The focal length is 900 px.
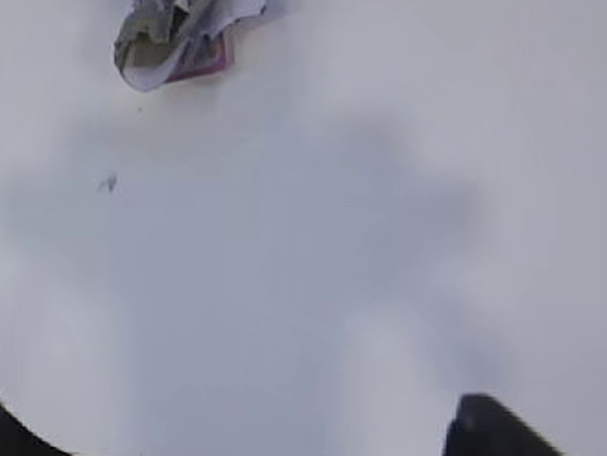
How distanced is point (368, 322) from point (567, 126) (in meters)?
0.093

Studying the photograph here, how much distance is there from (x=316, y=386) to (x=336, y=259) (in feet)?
0.145

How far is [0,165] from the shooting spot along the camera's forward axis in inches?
12.74

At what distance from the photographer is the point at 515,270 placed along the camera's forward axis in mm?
309

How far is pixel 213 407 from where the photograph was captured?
0.313 metres

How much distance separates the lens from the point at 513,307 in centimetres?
30.8

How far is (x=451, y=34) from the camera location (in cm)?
31.6

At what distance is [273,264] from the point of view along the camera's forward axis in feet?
1.031

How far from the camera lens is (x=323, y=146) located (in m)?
0.316

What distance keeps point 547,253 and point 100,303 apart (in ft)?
0.505

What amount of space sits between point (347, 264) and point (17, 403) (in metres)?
0.128

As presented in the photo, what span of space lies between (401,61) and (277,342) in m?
0.106

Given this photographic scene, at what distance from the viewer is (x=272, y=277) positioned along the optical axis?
31.4 cm

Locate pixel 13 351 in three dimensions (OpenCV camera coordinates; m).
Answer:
(-0.104, 0.045, 0.319)

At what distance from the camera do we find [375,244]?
12.30 inches

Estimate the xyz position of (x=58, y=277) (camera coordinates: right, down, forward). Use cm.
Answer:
(-8.8, 1.8, 31.9)

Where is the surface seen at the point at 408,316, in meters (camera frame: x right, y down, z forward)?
(0.035, 0.030, 0.310)

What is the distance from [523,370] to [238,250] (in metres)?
0.103
